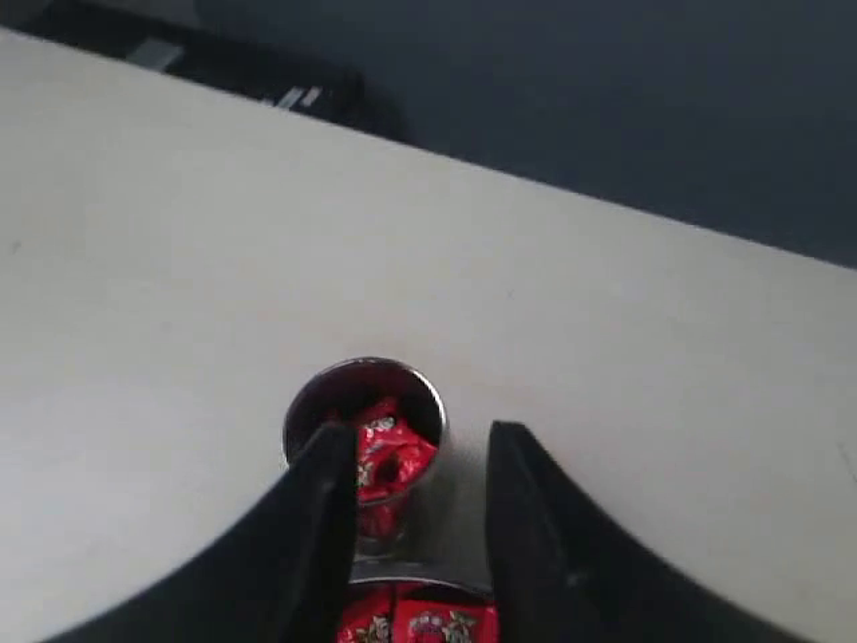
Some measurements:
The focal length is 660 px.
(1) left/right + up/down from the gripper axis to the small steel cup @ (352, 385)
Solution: left 3.0cm, down 6.8cm
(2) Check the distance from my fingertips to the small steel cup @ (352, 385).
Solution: 17.3cm
